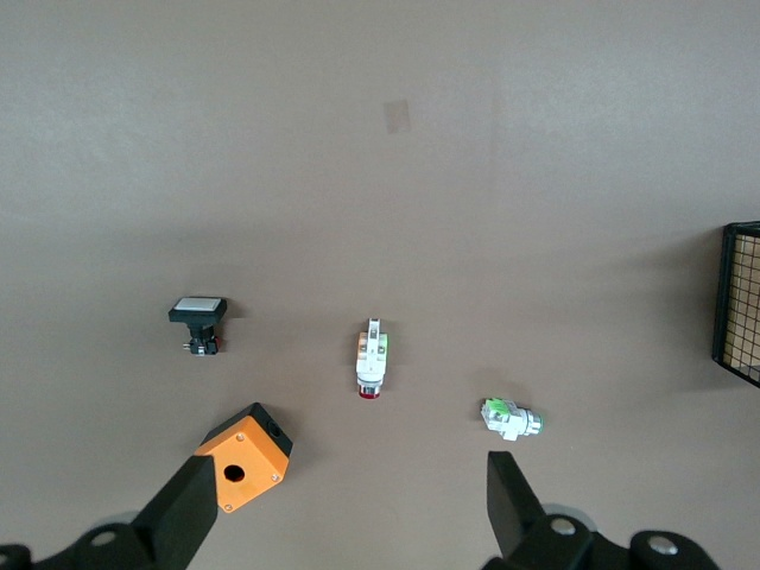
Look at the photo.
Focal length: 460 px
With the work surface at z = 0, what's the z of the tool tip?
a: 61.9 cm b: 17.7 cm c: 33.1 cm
c
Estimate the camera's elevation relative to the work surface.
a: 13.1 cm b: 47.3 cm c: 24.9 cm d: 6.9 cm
b
